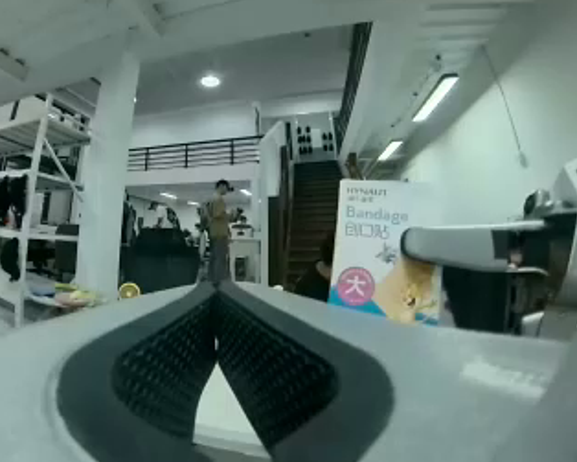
How long would a straight line from the surface at <403, 91> to the surface at <465, 21> be? 1.37 m
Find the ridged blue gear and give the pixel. I can't tell, because I don't see any ridged blue gear.
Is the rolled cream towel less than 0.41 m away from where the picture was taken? The camera can't see the rolled cream towel from here.
Guess how far the surface at <155, 37> is from the lens. 1.73 m
Point to the bandage box. <379, 253>
